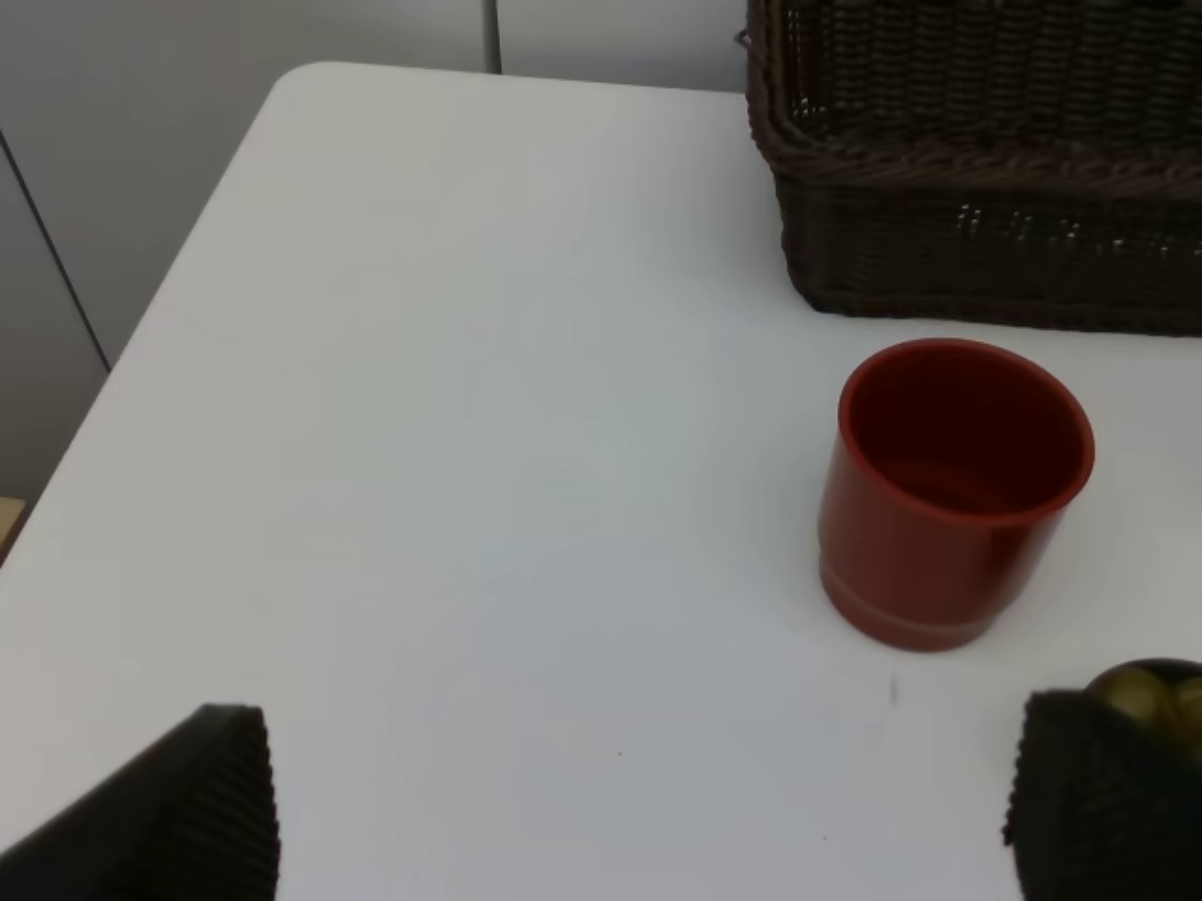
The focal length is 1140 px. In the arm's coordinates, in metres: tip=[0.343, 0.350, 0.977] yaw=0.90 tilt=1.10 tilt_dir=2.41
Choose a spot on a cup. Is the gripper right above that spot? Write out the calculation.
Cup: at (962, 458)
Spot straight below the gripper: below the image
Offset right in the image ≈ 0.152 m
Offset up in the image ≈ 0.217 m
Image right, in the arm's axes = (cos(yaw), sin(yaw)) = (cos(0.90), sin(0.90)) = (0.622, 0.783)
Image up, in the arm's axes = (-sin(yaw), cos(yaw)) = (-0.783, 0.622)
Move = offset right × image right + offset up × image up = 0.152 × (0.622, 0.783) + 0.217 × (-0.783, 0.622) = (-0.075, 0.254) m
Goal = tip + move = (0.343, 0.350) + (-0.075, 0.254) = (0.268, 0.604) m
Distance to move = √((-0.075)² + 0.254²) = 0.265 m
Lined up (within 0.02 m)? 0.265 ≥ 0.02, so no
